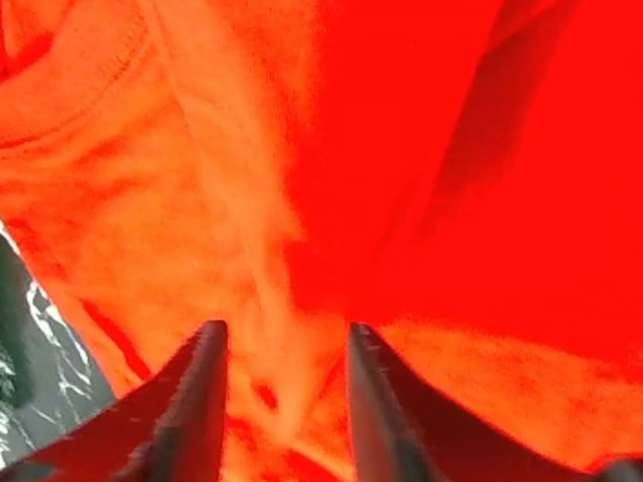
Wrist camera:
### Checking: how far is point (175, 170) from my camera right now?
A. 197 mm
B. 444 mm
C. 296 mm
A

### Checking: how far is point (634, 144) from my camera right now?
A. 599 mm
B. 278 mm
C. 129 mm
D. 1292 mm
C

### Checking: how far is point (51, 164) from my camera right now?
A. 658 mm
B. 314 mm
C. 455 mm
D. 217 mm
D

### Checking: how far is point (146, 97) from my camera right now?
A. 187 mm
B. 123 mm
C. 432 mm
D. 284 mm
A

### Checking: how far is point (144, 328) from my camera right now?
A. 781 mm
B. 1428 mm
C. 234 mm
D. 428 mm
C

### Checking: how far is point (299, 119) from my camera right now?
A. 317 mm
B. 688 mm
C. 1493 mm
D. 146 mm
D

